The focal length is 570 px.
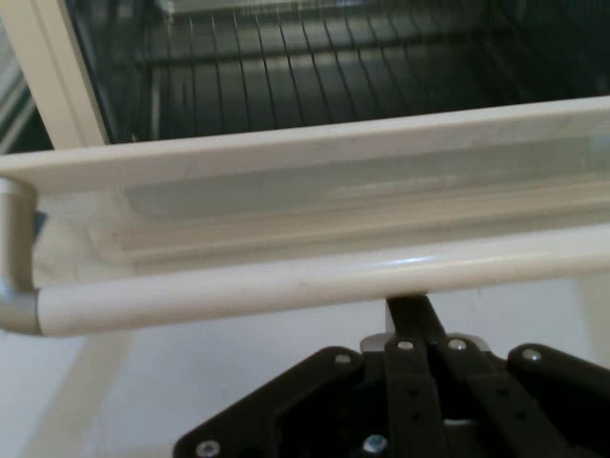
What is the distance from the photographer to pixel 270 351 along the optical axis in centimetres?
41.2

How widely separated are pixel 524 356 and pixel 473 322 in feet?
0.992

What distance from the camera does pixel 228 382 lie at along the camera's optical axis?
1.301 feet

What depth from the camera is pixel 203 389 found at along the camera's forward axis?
15.48 inches

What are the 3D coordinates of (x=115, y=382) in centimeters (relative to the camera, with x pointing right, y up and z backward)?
(-13.1, -10.6, -40.0)

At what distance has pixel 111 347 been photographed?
0.419 m

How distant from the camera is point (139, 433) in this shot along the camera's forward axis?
0.374 meters

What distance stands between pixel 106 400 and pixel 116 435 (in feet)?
0.090

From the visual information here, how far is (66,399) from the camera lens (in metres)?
0.392

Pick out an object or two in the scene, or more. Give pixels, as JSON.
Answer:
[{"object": "handle", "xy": [286, 286]}, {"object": "dark wire rack", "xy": [286, 77]}]

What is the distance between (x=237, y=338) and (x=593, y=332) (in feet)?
0.837

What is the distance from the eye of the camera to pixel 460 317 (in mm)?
428

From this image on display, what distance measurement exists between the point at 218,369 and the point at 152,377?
0.151ft

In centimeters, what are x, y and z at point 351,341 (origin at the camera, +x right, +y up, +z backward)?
(3.3, -8.1, -41.6)

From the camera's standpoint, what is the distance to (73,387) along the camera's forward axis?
398 millimetres
